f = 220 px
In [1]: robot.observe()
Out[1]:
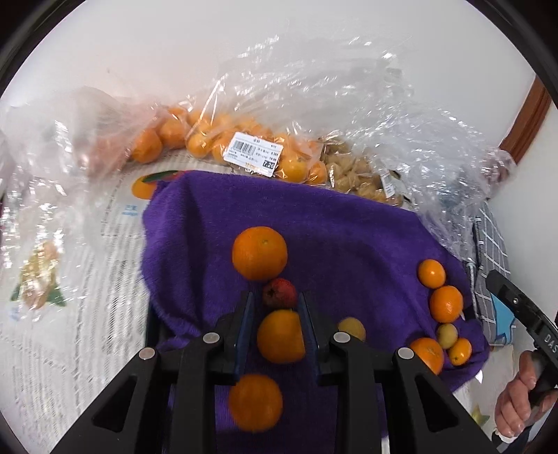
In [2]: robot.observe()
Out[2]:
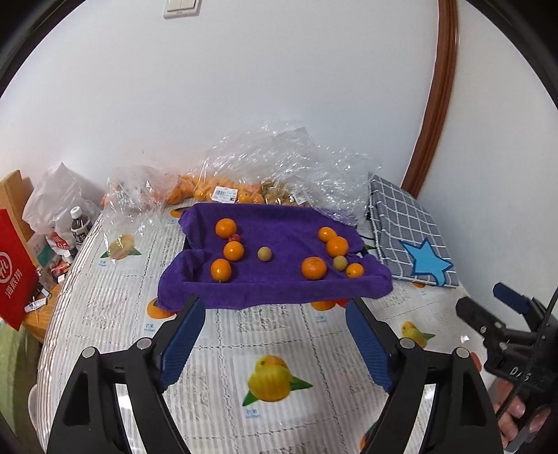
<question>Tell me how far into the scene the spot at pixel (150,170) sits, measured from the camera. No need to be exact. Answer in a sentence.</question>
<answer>Measured from the camera, the spot at pixel (150,170) is 393mm away.</answer>
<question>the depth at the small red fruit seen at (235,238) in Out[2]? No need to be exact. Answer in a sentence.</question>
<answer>From where the picture was taken, the small red fruit seen at (235,238) in Out[2] is about 379mm away.</answer>
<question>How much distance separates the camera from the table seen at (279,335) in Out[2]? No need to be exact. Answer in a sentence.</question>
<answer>The z-distance from the camera to the table seen at (279,335) in Out[2] is 275mm.</answer>
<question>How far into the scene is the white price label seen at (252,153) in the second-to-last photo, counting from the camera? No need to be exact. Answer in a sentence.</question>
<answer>Measured from the camera, the white price label seen at (252,153) in the second-to-last photo is 216mm away.</answer>
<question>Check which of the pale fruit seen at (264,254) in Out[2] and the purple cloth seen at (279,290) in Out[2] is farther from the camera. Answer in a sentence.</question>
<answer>Checking the pale fruit seen at (264,254) in Out[2] against the purple cloth seen at (279,290) in Out[2], the farther from the camera turns out to be the pale fruit.</answer>
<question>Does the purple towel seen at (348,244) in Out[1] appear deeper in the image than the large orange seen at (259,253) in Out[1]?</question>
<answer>Yep</answer>
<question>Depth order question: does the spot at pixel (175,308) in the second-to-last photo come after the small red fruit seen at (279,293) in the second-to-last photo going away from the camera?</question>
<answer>Nope</answer>
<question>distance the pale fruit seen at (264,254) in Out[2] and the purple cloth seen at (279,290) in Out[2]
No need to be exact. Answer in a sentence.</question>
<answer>The distance of the pale fruit seen at (264,254) in Out[2] from the purple cloth seen at (279,290) in Out[2] is about 83mm.</answer>
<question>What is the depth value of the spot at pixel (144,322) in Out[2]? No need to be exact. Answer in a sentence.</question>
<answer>From where the picture was taken, the spot at pixel (144,322) in Out[2] is about 243mm away.</answer>
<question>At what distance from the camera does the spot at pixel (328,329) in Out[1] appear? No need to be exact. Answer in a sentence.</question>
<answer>The spot at pixel (328,329) in Out[1] appears at a camera distance of 86mm.</answer>
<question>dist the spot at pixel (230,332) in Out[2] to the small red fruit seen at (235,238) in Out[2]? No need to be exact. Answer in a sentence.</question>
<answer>The distance of the spot at pixel (230,332) in Out[2] from the small red fruit seen at (235,238) in Out[2] is about 171mm.</answer>
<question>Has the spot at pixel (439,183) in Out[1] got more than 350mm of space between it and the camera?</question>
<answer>Nope</answer>
